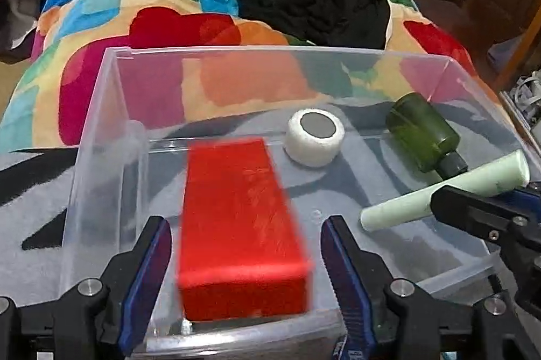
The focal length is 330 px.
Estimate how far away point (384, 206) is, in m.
0.179
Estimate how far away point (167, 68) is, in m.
0.193
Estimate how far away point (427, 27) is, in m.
0.612
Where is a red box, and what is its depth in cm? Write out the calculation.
Pixel: (242, 229)
Opposite edges: (179, 233), (298, 225)
Apparent span = sqrt((298 - 179)**2 + (233 - 225)**2) = 119 px
Real span ~ 6.1 cm
Depth = focal length * real span / apparent span = 330 * 6.1 / 119 = 16.9 cm
